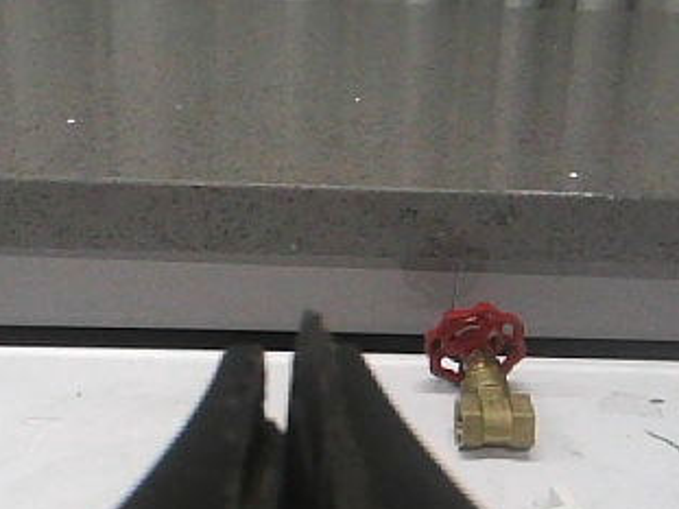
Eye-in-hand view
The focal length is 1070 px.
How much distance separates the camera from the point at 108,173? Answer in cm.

Approximately 56.3 cm.

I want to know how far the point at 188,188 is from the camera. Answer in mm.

Maybe 555 mm.

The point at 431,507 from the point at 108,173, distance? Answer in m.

Around 0.497 m, point to point.

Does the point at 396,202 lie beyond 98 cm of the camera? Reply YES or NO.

NO

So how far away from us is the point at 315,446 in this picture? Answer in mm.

I'd estimate 104 mm.

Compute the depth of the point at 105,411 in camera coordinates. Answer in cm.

The point at 105,411 sits about 52.2 cm away.

